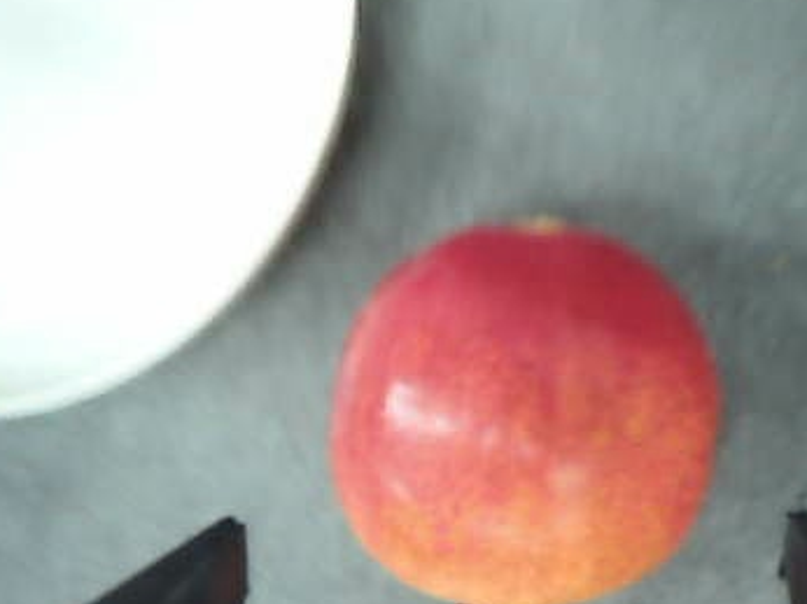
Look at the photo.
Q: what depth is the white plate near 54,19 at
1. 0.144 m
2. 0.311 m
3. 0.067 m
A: 2. 0.311 m
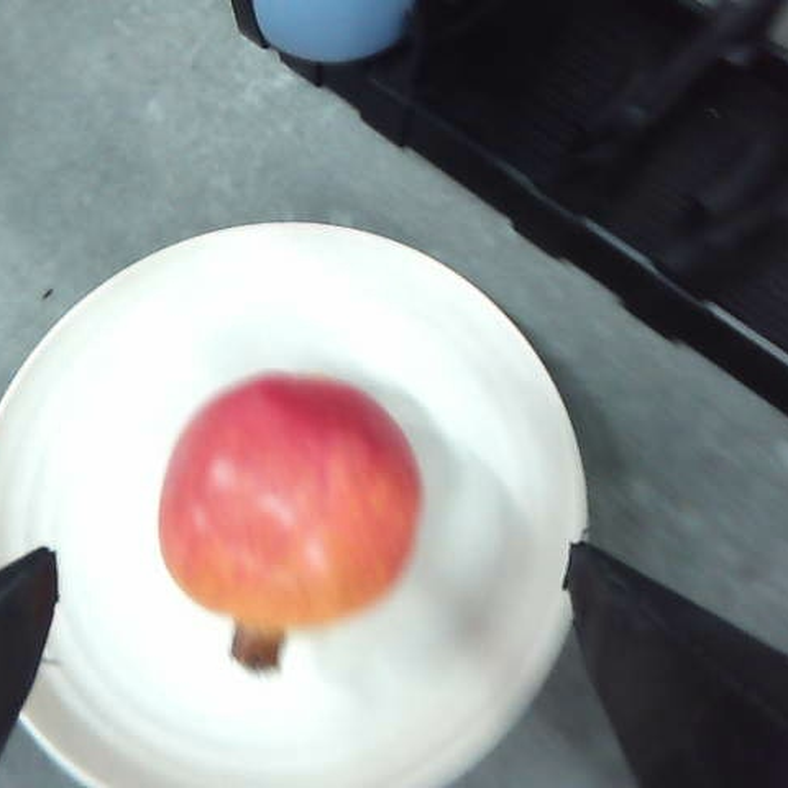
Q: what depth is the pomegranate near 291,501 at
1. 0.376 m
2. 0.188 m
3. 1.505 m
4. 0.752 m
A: 2. 0.188 m
